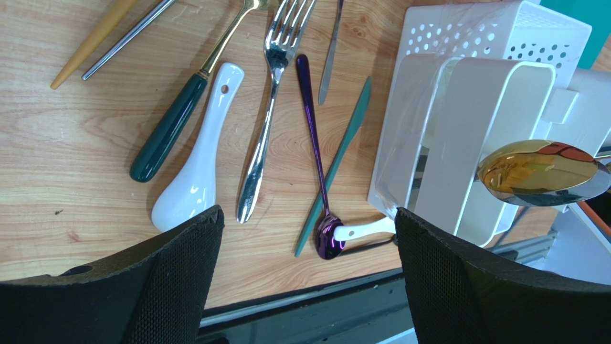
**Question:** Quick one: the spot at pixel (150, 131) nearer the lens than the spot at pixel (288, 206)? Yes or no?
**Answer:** yes

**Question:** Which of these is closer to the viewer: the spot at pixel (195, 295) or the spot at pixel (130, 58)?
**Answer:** the spot at pixel (195, 295)

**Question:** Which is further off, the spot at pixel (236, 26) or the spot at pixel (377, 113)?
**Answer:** the spot at pixel (377, 113)

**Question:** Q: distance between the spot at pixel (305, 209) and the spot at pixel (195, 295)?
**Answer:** 19.9 centimetres

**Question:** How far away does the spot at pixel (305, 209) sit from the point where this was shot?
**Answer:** 30.9 centimetres

